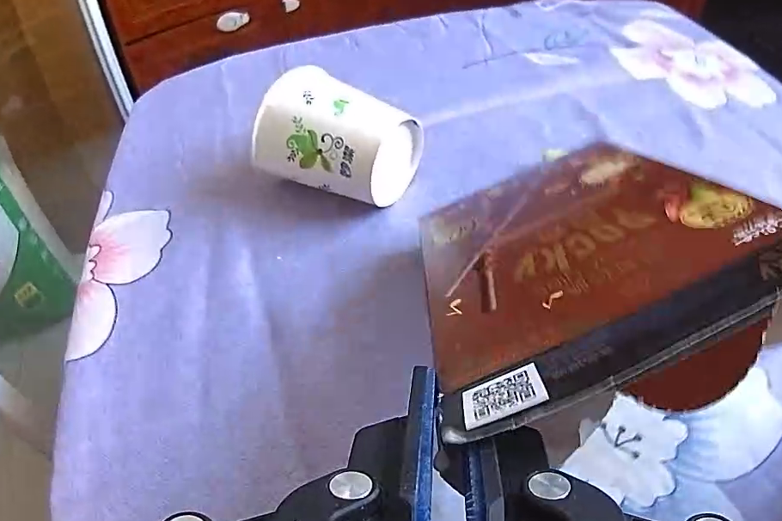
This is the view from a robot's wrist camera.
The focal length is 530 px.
[request] In the picture, is moving to the Pocky box at (595, 260) from the centre a move towards or away from the right edge?
[reply] towards
[request] A hand reaching in from which edge of the photo is less likely to knock the Pocky box at (595, 260), right or left?
[reply] left
